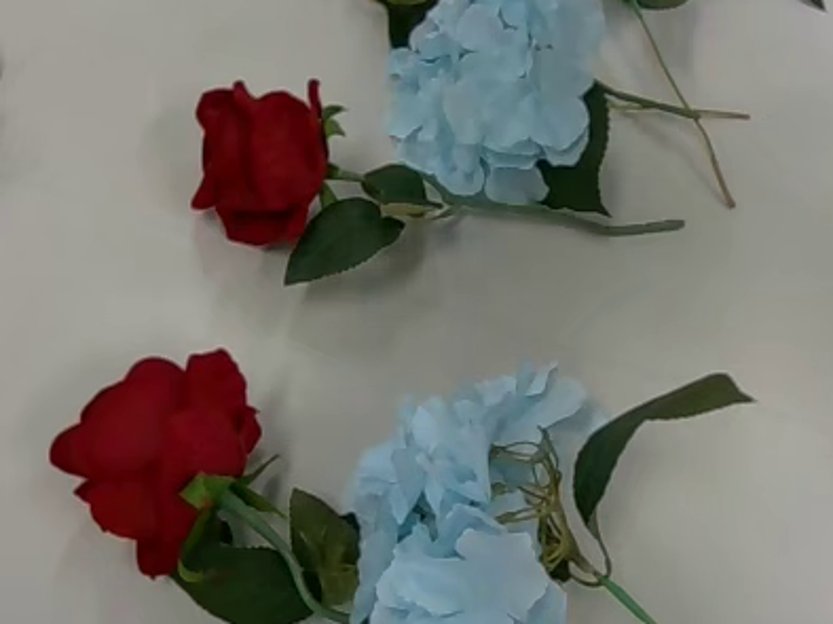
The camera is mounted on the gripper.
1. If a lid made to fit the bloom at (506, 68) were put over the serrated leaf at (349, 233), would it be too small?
no
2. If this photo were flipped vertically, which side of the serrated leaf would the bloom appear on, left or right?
right
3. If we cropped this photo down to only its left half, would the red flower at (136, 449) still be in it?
yes
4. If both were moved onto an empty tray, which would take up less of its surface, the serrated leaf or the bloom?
the serrated leaf
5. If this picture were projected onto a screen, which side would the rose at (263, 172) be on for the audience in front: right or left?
left
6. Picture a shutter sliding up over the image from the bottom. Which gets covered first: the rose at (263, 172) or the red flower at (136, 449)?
the red flower
